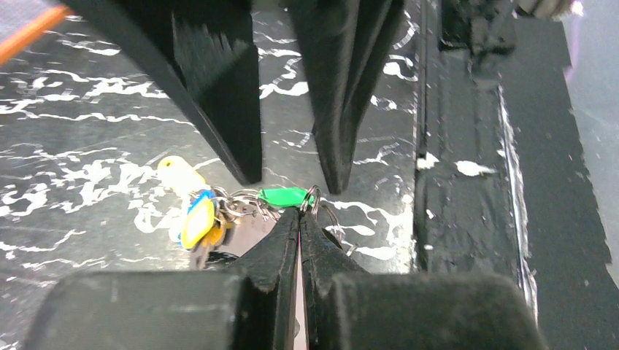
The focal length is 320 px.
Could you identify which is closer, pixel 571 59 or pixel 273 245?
pixel 273 245

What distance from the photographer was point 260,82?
310 millimetres

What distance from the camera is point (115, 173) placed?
0.277m

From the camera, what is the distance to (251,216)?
0.249 meters

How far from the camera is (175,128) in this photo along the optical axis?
0.293 m

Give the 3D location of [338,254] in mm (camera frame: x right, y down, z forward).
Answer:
(10, 22, 90)

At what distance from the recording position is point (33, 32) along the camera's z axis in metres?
0.346

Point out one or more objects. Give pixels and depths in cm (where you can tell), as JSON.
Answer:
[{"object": "black strip", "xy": [467, 182], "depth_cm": 24.4}, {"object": "green key", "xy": [283, 196]}, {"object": "small wire ring", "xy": [313, 198]}]

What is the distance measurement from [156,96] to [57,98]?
0.370 feet

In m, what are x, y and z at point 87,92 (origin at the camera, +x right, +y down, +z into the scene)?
(-0.226, -0.090, 0.327)

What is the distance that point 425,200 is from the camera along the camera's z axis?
24.2cm

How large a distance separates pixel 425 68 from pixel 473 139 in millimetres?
85

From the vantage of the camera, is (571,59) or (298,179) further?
(571,59)

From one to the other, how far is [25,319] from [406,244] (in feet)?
0.922

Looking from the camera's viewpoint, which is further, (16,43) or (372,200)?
(16,43)

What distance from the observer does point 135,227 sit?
25.1 centimetres

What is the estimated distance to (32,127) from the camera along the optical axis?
311 mm

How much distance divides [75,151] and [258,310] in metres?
0.325
